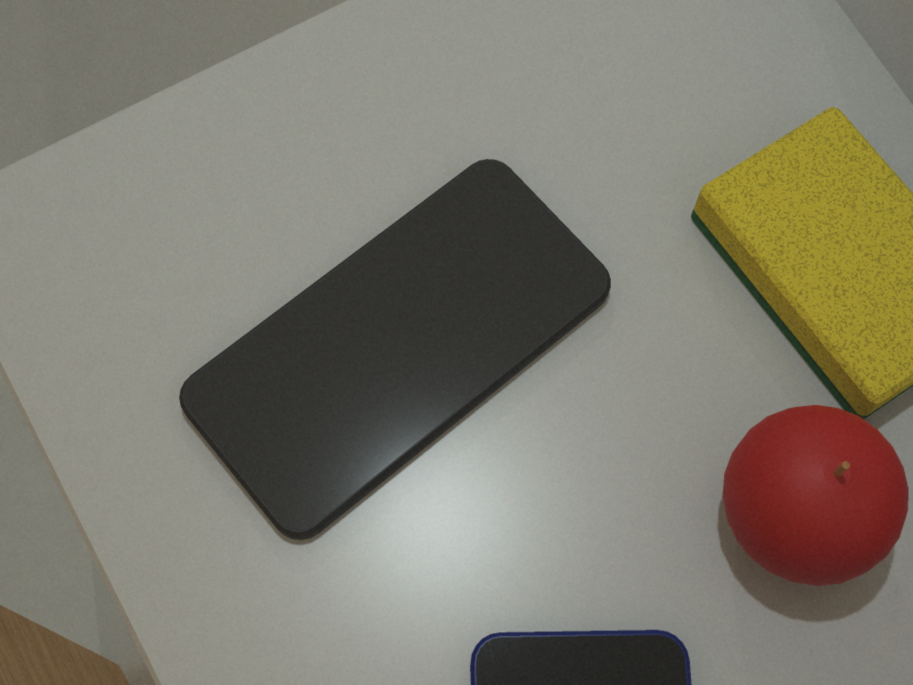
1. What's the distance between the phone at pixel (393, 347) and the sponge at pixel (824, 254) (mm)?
164
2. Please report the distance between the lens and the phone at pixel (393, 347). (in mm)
488
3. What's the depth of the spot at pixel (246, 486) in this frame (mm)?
470
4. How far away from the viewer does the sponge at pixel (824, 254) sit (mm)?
484
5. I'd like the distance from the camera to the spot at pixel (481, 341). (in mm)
489
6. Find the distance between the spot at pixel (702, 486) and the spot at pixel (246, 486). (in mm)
166
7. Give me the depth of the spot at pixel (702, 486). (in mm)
478
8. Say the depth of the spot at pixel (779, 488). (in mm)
425
